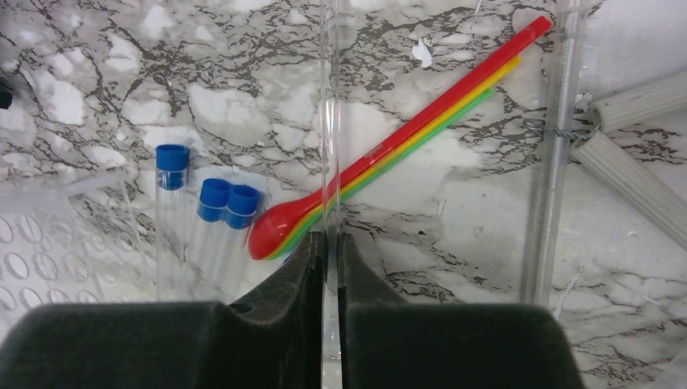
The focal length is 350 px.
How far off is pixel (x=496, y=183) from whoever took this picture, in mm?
around 130 mm
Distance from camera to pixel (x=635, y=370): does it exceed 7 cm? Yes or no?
yes
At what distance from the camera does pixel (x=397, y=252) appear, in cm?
around 14.8 cm
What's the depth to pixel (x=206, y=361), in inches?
around 1.3 in
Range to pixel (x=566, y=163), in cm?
around 12.2 cm
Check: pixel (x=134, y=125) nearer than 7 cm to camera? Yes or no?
no
